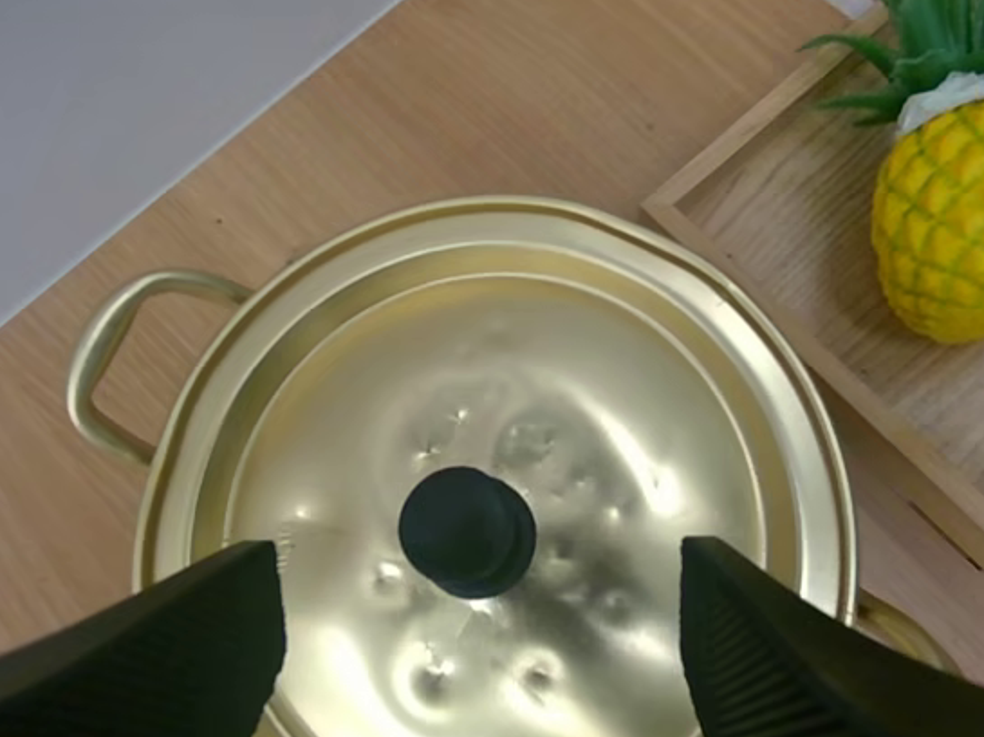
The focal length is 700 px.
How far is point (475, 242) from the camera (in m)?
0.182
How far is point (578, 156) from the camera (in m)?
0.268
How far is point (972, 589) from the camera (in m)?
0.219
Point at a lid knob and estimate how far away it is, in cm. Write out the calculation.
Location: (466, 530)
Opposite edges: (441, 586), (494, 480)
Apparent size = sqrt((494 - 441)**2 + (586 - 480)**2) = 119 px
True size ~ 2.4 cm
Distance from the camera = focal length * true size / apparent size = 700 * 2.4 / 119 = 14.1 cm
